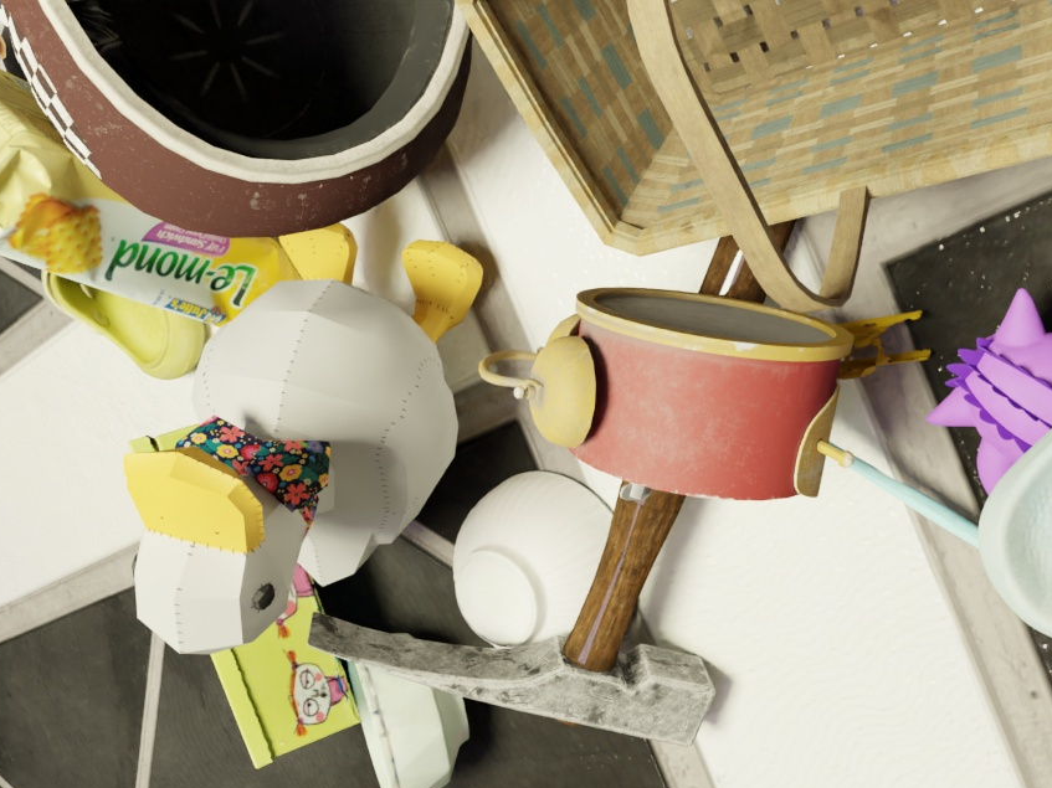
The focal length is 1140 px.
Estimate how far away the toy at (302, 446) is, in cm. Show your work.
Edges: (448, 243), (166, 645)
Actual size: about 26.0 cm
Size in the image = sqrt((448 - 166)^2 + (645 - 243)^2) = 491 px
Distance = focal length * actual size / size in the image = 1140 * 26.0 / 491 = 60.4 cm
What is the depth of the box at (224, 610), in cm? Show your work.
Edges: (222, 421), (257, 767)
Actual size: about 23.2 cm
Size in the image = sqrt((257 - 222)^2 + (767 - 421)^2) = 348 px
Distance = focal length * actual size / size in the image = 1140 * 23.2 / 348 = 76.0 cm
